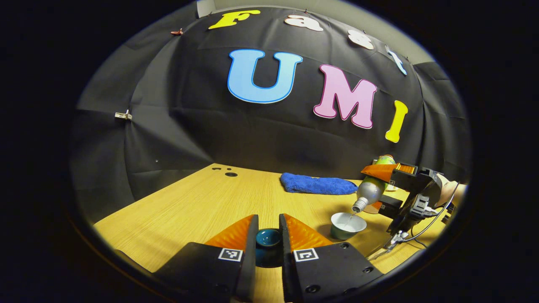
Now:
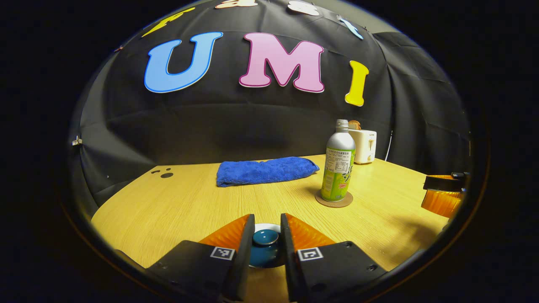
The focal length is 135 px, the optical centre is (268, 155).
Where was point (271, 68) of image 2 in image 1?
[338, 103]
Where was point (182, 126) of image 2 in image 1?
[256, 135]
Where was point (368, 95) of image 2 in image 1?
[403, 132]
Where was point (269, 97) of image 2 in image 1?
[332, 127]
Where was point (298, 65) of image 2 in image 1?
[357, 102]
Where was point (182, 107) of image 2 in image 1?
[262, 119]
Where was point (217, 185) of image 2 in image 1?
[286, 190]
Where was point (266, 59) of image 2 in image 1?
[335, 94]
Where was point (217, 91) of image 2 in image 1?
[294, 114]
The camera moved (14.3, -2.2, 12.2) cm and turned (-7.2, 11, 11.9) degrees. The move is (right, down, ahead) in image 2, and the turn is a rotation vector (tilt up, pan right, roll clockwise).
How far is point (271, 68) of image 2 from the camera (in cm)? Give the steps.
Match in image 1: (338, 103)
Lens distortion: too large to triangulate
Depth ≈ 41.1 cm
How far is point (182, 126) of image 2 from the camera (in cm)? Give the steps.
Match in image 1: (256, 135)
Lens distortion: too large to triangulate
Depth ≈ 43.3 cm
